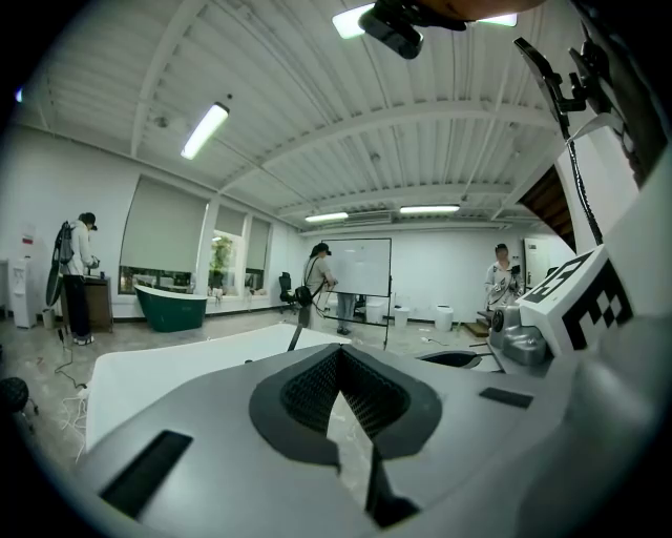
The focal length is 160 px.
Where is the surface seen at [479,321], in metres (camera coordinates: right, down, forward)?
(3.596, 1.365, 3.135)

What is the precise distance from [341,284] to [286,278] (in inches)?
95.73

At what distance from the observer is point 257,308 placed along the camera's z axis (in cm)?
398.9

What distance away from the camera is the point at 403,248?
419.5 cm

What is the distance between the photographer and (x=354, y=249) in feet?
8.39

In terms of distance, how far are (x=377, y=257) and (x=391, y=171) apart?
5.022 ft

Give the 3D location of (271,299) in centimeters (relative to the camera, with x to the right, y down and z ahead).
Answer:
(-195.7, 96.2, 443.4)

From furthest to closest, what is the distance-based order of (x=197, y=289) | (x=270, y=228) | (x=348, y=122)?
(x=270, y=228), (x=197, y=289), (x=348, y=122)

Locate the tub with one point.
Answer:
(170,312)

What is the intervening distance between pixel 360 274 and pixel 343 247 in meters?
0.54

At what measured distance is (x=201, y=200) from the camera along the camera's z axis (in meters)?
2.64

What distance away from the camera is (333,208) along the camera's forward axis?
4039 mm

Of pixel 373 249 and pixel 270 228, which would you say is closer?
pixel 373 249

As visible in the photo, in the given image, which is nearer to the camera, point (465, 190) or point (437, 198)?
point (465, 190)

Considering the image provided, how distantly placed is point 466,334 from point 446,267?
1.77 meters

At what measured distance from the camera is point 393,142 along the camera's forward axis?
1769 millimetres

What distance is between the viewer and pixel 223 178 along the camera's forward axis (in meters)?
2.58

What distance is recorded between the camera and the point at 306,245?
553.7 centimetres
